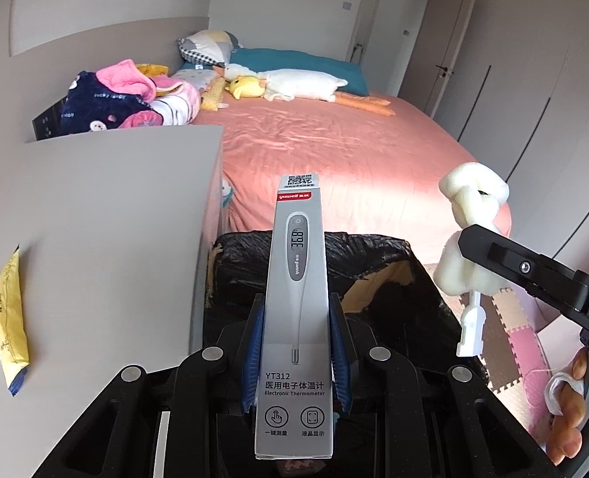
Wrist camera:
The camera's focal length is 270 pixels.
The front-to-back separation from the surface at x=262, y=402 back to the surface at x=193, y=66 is 1.4 metres.
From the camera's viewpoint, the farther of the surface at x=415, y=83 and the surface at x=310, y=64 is the surface at x=415, y=83.
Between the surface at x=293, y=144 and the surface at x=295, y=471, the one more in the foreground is the surface at x=295, y=471.
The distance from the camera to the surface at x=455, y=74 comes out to 2.0 metres.
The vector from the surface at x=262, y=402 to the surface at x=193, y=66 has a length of 2.0 metres.
